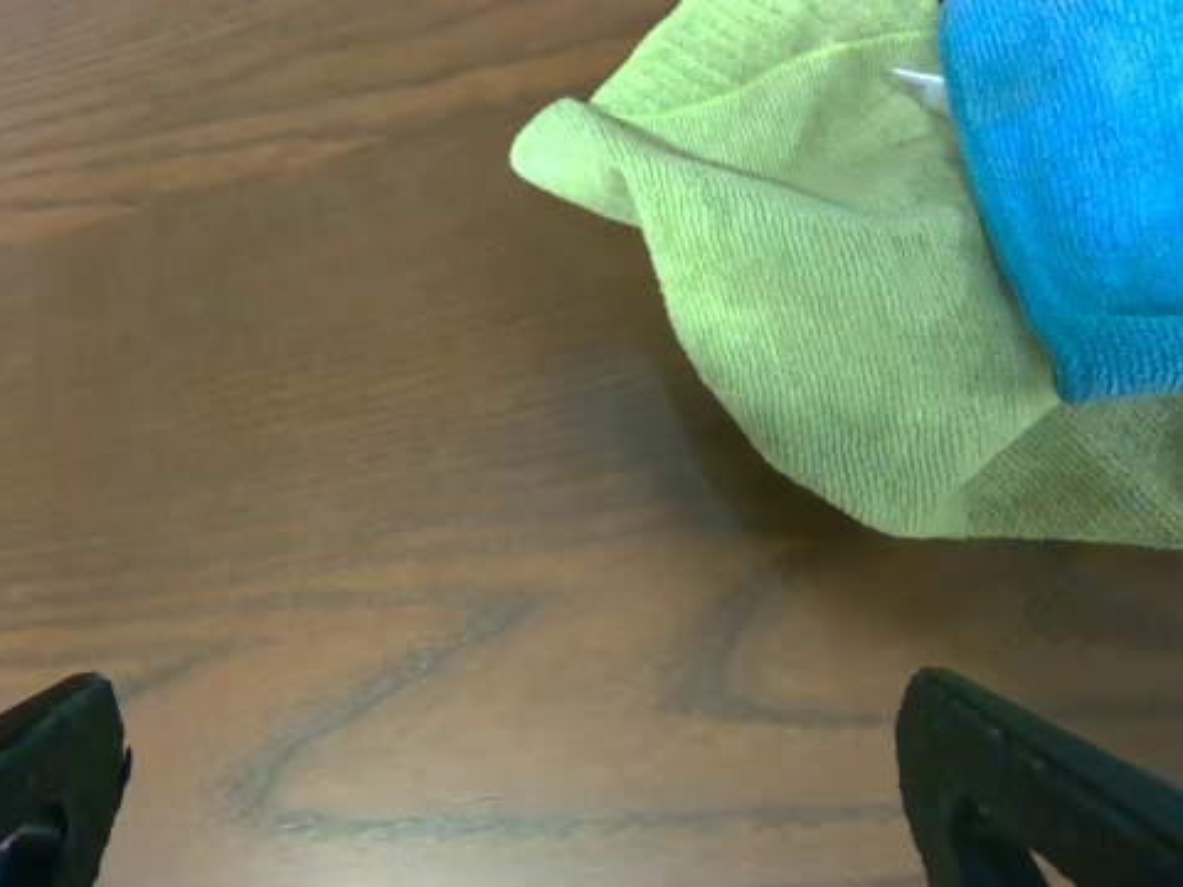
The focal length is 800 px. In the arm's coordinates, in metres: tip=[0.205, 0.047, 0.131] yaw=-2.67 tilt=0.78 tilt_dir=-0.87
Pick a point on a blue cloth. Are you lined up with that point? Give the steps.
Blue cloth: at (1122, 97)
Where the gripper would land if lowered straight down: (609, 721)
Error right in the image ~ 0.136 m
Error up in the image ~ 0.146 m
Image right, in the arm's axes = (cos(yaw), sin(yaw)) = (cos(-2.67), sin(-2.67)) = (-0.891, -0.454)
Image up, in the arm's axes = (-sin(yaw), cos(yaw)) = (0.454, -0.891)
Move = error right * image right + error up * image up = 0.136 * (-0.891, -0.454) + 0.146 * (0.454, -0.891) = (-0.055, -0.192) m
Target = tip + move = (0.205, 0.047) + (-0.055, -0.192) = (0.150, -0.145) m
Distance to move = sqrt((-0.055)**2 + (-0.192)**2) = 0.200 m
Lined up (within 0.02 m)? 0.200 >= 0.02, so no
